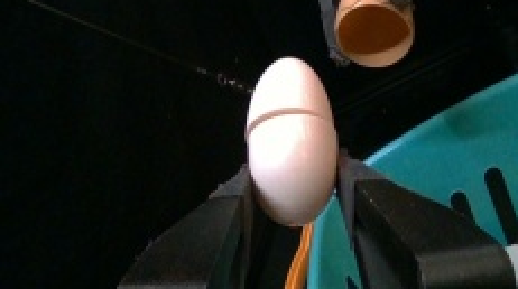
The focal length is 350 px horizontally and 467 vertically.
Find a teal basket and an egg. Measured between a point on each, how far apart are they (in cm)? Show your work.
Teal basket: at (449, 160), depth ≈ 31.6 cm
Egg: at (368, 30), depth ≈ 20.7 cm
Difference across the image ≈ 12.1 cm
Depth difference = 31.6 − 20.7 = 10.9 cm
Distance = √(difference across the image² + depth difference²) = √(12.1² + 10.9²) = 16.3 cm
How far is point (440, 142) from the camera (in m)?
0.315
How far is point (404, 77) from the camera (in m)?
0.692
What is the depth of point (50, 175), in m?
0.416
